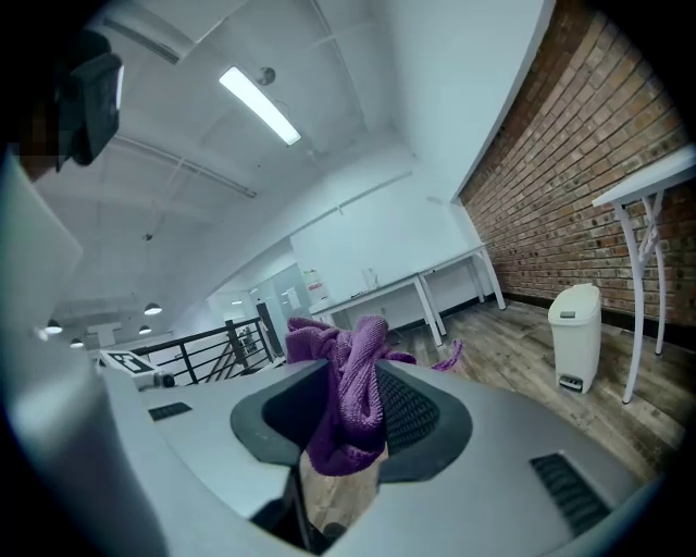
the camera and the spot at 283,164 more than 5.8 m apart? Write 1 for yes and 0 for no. 0
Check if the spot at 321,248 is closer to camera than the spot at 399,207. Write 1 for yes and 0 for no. 0
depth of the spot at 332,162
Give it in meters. 2.42
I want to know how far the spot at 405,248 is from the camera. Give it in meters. 2.15
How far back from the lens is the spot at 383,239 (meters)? 2.23
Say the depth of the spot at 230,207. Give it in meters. 2.92
